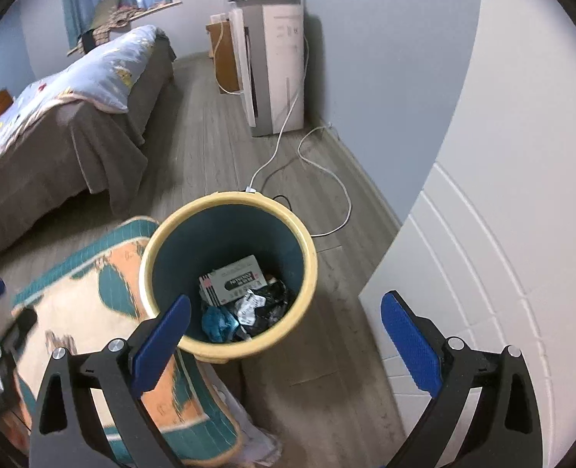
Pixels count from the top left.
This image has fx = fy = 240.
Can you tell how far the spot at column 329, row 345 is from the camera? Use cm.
48.6 cm
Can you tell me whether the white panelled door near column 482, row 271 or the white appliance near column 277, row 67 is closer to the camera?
the white panelled door
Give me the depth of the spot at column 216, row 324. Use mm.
409 mm
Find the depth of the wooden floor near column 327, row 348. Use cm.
48.1 cm
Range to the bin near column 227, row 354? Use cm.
24.1 cm
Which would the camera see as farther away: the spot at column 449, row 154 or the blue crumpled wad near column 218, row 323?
the blue crumpled wad near column 218, row 323
